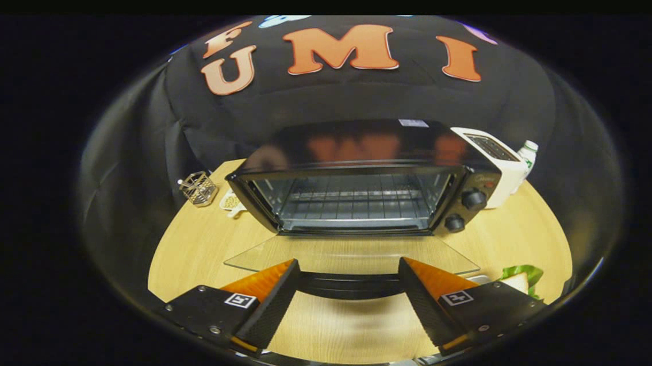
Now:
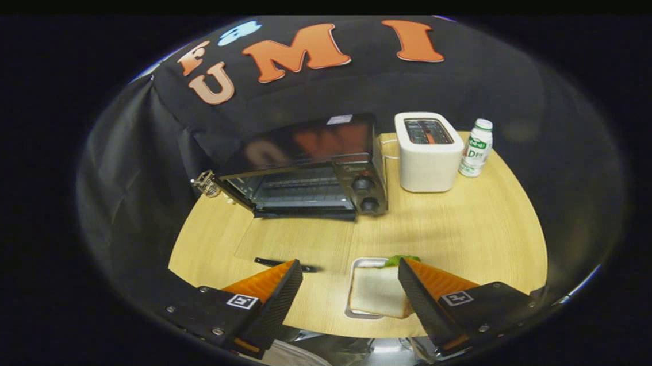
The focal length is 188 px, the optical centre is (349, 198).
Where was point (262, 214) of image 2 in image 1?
[289, 233]
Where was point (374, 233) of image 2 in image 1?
[447, 257]
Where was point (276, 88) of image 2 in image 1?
[303, 84]
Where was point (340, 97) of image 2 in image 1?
[373, 103]
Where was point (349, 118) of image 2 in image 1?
[423, 123]
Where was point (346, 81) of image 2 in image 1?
[385, 88]
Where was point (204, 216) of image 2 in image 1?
[191, 231]
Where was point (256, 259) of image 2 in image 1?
hidden
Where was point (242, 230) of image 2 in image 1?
[255, 255]
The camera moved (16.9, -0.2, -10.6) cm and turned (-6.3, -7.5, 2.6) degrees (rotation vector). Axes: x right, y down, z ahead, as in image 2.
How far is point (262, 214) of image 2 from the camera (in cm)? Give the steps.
Same point in image 1: (289, 233)
Lens distortion: too large to triangulate
Depth ≈ 45.8 cm
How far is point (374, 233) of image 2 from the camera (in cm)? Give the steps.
Same point in image 1: (447, 257)
Lens distortion: too large to triangulate
Depth ≈ 38.8 cm
